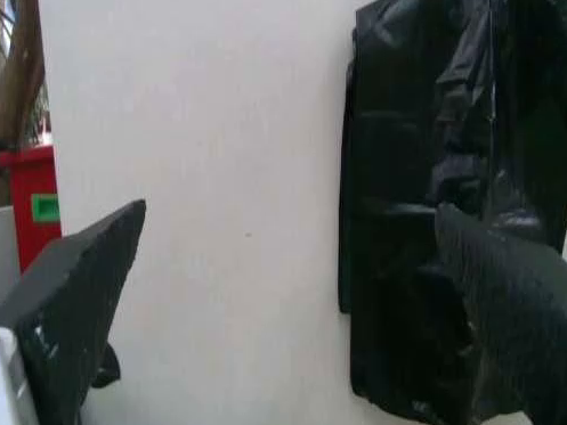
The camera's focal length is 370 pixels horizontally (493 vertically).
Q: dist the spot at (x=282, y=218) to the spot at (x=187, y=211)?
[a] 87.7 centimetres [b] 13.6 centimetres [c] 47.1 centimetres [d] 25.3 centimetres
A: b
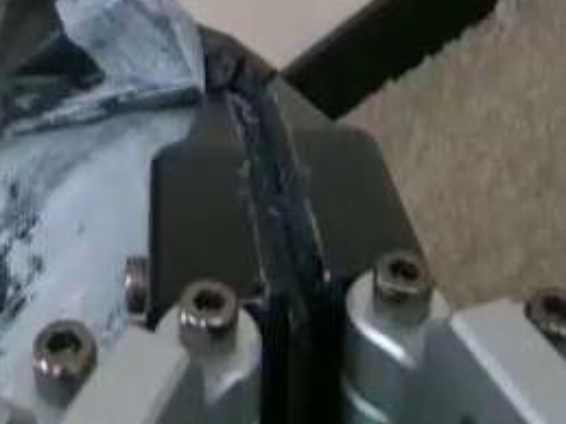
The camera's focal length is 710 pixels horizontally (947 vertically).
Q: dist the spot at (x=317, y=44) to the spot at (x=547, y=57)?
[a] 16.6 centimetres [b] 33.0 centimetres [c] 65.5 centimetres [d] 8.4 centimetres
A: a
